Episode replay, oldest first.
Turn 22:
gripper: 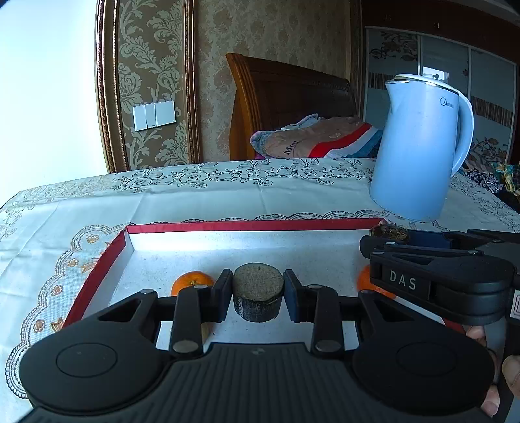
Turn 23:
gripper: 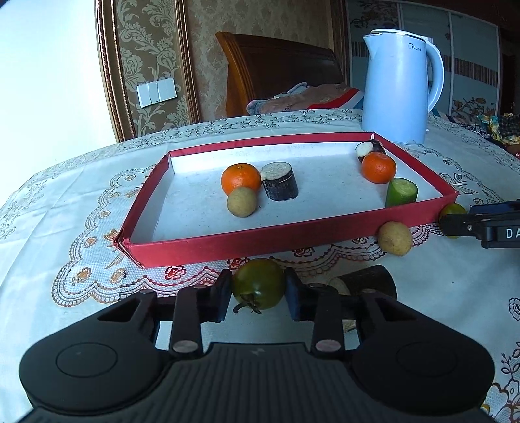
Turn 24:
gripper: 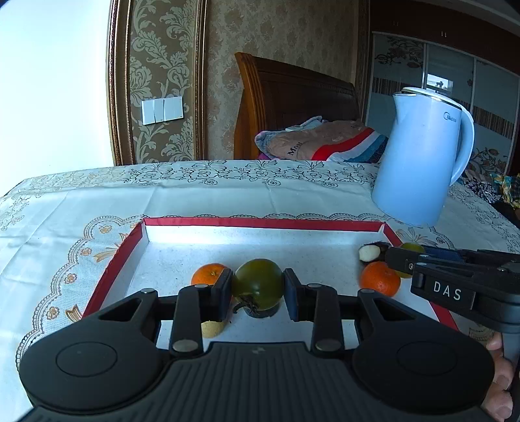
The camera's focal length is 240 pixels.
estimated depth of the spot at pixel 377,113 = 305.4 cm
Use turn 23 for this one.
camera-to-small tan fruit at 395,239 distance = 17.1 cm
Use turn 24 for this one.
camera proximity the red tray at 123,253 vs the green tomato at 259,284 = The green tomato
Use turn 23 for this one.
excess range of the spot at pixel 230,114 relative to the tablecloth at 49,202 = 88.6 cm
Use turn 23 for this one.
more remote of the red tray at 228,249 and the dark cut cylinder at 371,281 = The red tray
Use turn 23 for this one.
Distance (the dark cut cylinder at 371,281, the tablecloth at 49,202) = 48.9 cm
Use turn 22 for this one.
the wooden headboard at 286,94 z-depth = 130.0 cm
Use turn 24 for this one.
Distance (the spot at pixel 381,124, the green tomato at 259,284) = 373.4 cm
